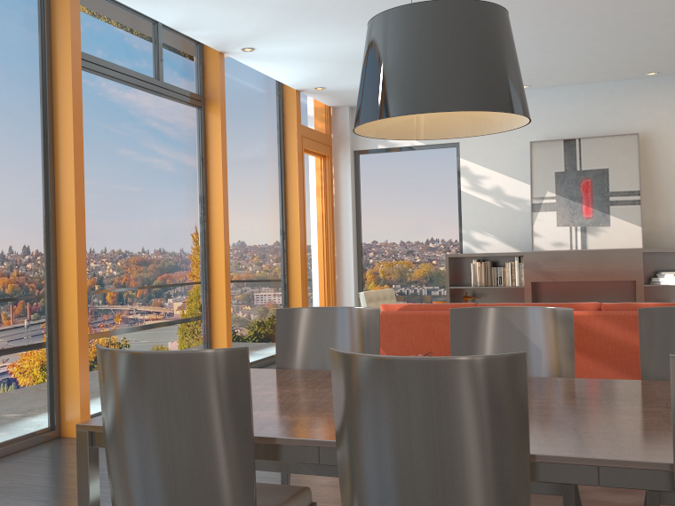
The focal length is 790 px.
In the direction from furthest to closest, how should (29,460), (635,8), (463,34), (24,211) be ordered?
(635,8) > (24,211) > (29,460) > (463,34)

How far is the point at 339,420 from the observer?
1.94m

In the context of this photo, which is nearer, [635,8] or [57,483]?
[57,483]

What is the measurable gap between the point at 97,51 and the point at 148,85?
2.22 ft

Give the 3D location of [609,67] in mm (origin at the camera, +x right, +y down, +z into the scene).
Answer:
(2945, -2018, 8702)

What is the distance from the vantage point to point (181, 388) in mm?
1985

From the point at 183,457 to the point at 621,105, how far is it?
8.63 m

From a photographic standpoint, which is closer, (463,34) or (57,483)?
(463,34)

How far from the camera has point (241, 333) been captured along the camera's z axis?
8.10 metres

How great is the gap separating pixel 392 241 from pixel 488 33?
8.08m

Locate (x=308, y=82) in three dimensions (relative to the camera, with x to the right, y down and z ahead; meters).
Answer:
(-0.33, -1.93, 8.85)

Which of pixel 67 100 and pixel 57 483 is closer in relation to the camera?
pixel 57 483

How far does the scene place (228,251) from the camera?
7.45m

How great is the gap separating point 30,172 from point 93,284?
1.02 metres

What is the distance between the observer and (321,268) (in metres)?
10.2

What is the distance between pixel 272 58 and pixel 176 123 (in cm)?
133

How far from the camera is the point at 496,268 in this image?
30.8 feet

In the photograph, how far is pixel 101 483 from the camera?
4.19m

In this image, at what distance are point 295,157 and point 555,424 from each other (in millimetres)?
7278

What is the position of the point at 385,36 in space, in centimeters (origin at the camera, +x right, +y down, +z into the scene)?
(14, -66, 242)

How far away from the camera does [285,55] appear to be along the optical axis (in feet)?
25.0

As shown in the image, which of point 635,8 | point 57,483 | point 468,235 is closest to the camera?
point 57,483

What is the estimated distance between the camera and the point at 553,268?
29.7ft
